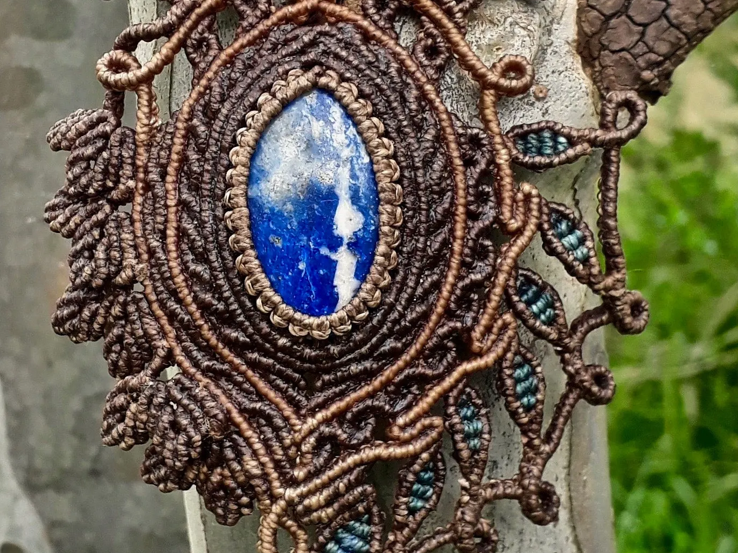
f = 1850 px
### The spot at pixel (20, 70) or the oval blue stone at (314, 204): which one is nearer the camera?
oval blue stone at (314, 204)

### Tell me the distance between the oval blue stone at (314, 204) and the spot at pixel (215, 490). Measure in inches. Just the number.
1.9

### Say which is nearer to the lens: the spot at pixel (33, 468) or the spot at pixel (269, 222).
spot at pixel (269, 222)

### What is the true 3D distance from the spot at pixel (269, 222) to the macrame necklace at (332, 225) (inches)? Just the number.
0.4

### need distance the spot at pixel (33, 468) to the spot at pixel (20, 70)
Measure in inches. Just the number.
3.5

